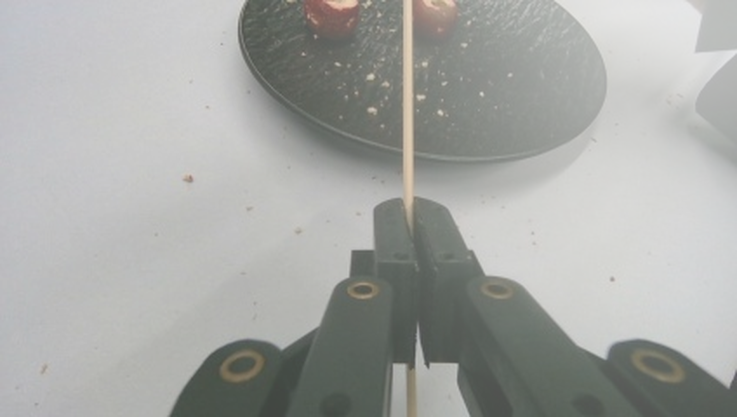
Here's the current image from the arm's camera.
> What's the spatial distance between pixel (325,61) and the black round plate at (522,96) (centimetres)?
11.0 cm
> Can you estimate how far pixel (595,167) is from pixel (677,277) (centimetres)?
6.4 cm
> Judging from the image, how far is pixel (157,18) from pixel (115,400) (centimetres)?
22.2 cm
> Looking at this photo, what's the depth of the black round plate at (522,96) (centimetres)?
20.8 cm
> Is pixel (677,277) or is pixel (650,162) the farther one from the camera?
pixel (650,162)
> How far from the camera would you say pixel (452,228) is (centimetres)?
8.8 cm
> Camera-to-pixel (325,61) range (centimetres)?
20.8 cm
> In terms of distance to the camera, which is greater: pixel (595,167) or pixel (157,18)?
pixel (157,18)
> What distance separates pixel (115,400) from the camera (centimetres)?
11.7 cm
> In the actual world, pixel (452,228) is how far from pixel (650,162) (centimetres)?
18.1 cm
